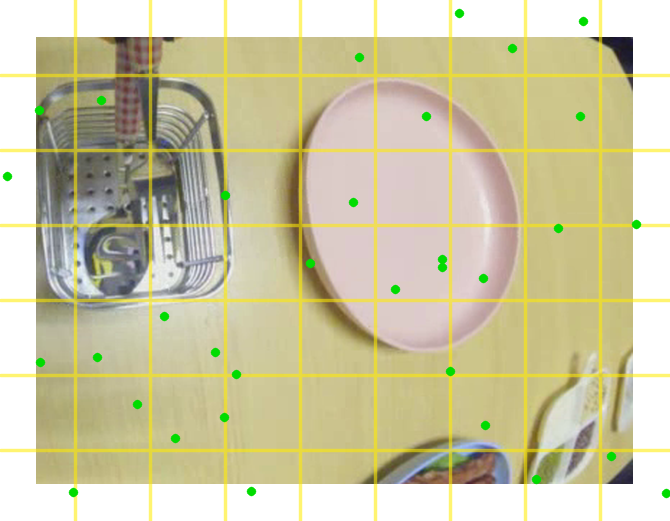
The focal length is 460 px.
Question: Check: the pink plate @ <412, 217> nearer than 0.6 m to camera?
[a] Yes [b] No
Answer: a

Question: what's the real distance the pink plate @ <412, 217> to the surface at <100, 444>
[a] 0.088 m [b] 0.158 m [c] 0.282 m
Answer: c

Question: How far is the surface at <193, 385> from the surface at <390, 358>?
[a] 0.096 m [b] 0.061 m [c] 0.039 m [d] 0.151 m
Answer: d

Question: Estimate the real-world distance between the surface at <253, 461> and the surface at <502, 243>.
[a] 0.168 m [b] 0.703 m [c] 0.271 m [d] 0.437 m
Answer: c

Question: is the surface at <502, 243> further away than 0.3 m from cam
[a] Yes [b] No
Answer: a

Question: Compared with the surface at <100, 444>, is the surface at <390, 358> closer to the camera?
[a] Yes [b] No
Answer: b

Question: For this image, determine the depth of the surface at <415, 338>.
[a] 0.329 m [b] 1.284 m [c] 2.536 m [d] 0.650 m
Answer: a

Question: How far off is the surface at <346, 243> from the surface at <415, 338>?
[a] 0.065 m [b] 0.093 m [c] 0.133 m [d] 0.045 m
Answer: b

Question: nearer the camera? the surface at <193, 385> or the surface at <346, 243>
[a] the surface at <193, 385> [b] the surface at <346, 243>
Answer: a

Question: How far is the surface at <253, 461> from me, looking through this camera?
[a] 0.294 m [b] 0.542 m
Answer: a

